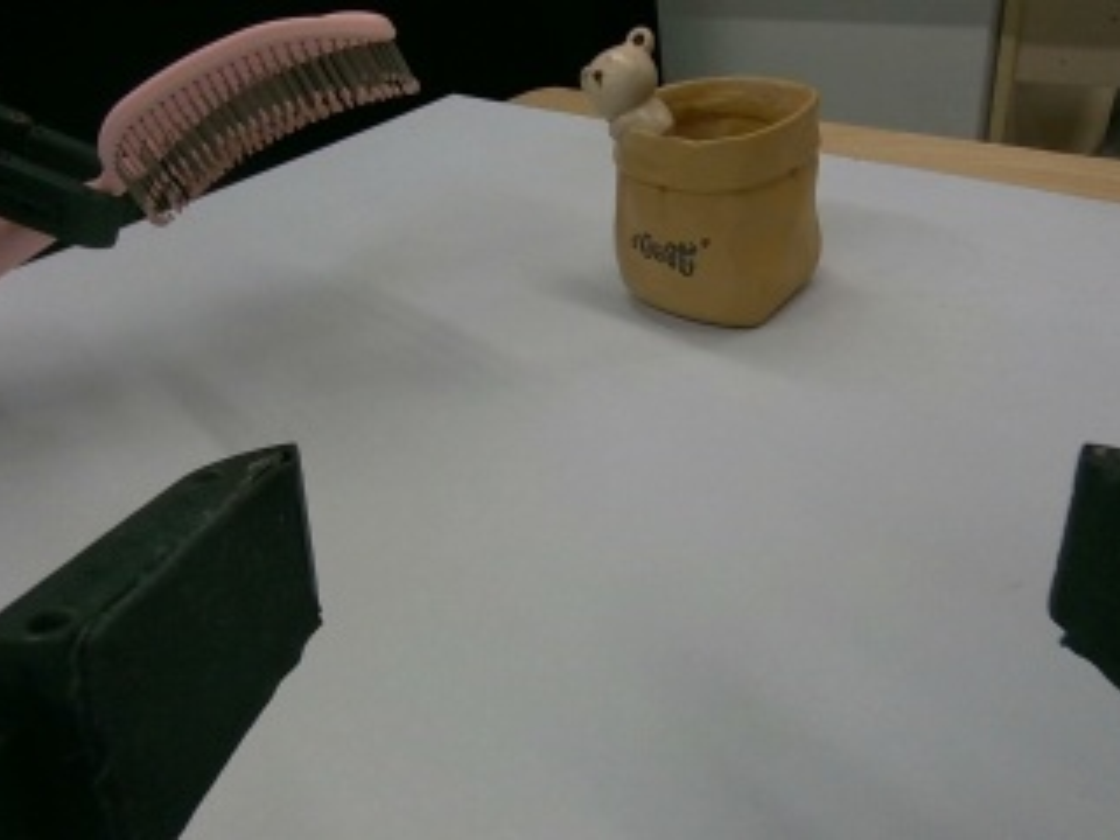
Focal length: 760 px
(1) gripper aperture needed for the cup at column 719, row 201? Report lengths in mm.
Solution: 75 mm
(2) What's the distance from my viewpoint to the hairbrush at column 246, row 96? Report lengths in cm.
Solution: 26.9 cm
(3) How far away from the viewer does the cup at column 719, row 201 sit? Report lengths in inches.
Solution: 10.6 in
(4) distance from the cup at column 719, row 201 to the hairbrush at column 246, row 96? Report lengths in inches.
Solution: 6.8 in
